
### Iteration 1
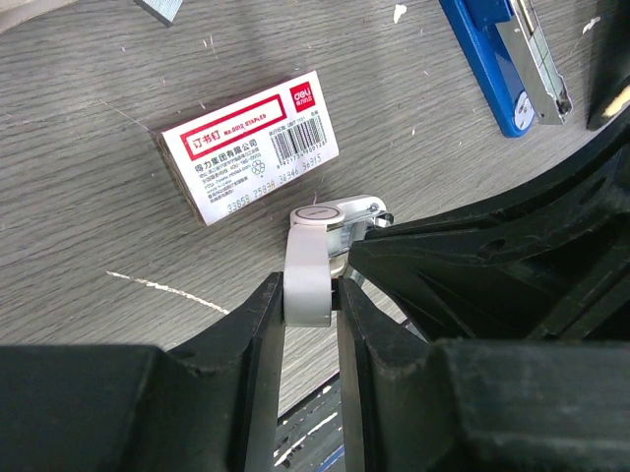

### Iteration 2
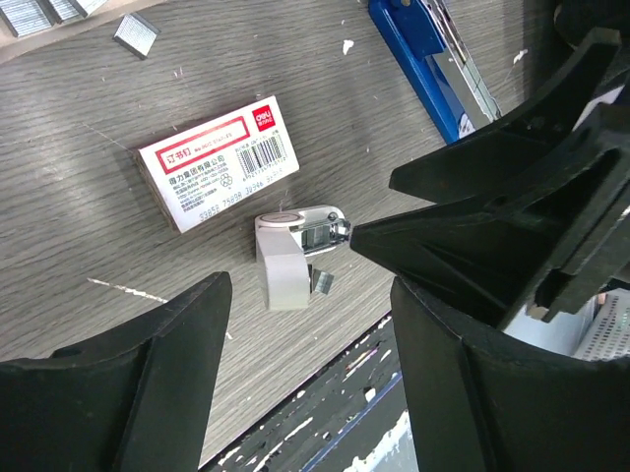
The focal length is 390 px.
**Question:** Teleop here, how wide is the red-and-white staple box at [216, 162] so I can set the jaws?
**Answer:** 3.7 cm.

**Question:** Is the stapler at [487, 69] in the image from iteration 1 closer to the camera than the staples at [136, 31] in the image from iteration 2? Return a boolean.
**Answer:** False

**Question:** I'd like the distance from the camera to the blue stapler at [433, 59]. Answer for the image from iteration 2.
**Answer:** 25.5 cm.

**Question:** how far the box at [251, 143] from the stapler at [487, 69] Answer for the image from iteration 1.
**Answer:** 17.5 cm.

